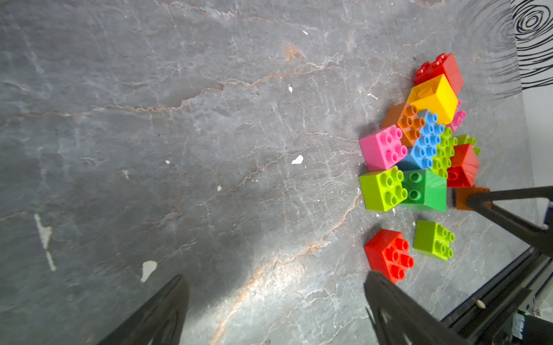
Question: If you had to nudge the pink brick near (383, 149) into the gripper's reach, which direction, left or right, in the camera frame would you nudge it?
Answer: Left.

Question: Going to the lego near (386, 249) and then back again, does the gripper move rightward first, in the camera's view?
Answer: Yes.

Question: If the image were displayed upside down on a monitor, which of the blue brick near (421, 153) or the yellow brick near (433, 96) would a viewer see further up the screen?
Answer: The blue brick.

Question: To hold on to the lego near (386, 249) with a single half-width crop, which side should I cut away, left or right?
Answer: Left.

